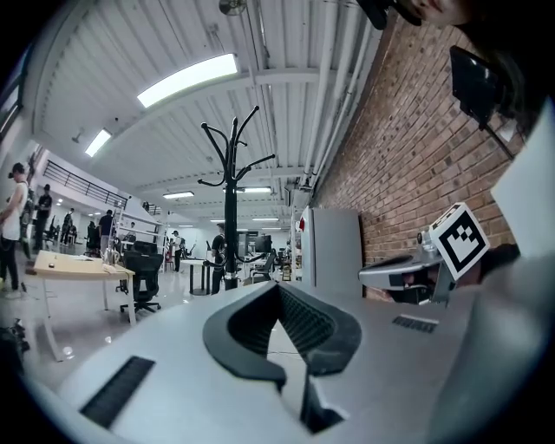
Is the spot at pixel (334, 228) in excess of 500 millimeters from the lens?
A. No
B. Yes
B
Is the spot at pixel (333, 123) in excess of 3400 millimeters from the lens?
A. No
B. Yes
A
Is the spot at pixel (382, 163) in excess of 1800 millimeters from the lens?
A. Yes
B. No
B
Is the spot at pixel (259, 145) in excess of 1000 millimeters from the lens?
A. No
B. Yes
B
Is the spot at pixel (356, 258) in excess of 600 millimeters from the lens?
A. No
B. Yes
B
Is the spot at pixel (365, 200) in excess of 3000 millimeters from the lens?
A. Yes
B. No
B
